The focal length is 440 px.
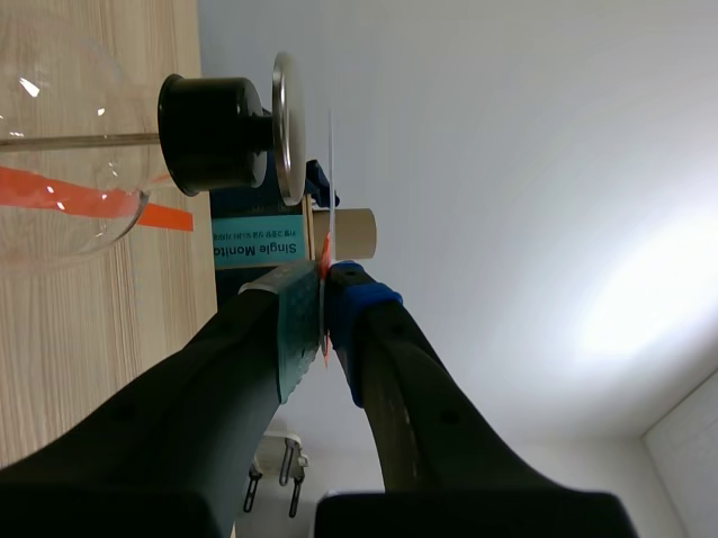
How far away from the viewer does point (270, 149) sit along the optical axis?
5.51 inches

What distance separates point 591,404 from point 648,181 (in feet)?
4.38

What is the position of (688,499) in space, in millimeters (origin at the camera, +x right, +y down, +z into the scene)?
(1567, 1097, 2051)

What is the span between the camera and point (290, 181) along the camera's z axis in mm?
139

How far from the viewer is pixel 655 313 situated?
149.2 cm

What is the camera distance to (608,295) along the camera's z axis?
4.672ft

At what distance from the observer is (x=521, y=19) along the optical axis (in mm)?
819

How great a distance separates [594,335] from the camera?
1.60 meters

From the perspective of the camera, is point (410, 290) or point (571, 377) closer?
point (410, 290)

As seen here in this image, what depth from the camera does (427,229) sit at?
120.8cm

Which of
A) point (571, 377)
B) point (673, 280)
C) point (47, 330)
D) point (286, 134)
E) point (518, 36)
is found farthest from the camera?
point (571, 377)

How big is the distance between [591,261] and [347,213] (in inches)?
37.66

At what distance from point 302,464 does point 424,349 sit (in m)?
2.35

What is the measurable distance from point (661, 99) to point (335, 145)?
717 mm

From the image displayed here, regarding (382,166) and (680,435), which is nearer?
(382,166)

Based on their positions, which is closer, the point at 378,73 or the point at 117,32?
the point at 117,32

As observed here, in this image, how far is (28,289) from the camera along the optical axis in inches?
9.12

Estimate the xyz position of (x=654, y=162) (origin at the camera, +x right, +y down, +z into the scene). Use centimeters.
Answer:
(71.5, -25.8, 104.1)

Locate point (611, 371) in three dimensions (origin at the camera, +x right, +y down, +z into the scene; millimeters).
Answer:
(1053, 430, 1806)

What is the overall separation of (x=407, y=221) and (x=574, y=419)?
161.1cm

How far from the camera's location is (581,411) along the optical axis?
2.09 meters

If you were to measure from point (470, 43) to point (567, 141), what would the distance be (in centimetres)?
34.0

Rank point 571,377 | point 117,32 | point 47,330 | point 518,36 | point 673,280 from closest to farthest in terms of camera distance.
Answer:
point 47,330 → point 117,32 → point 518,36 → point 673,280 → point 571,377
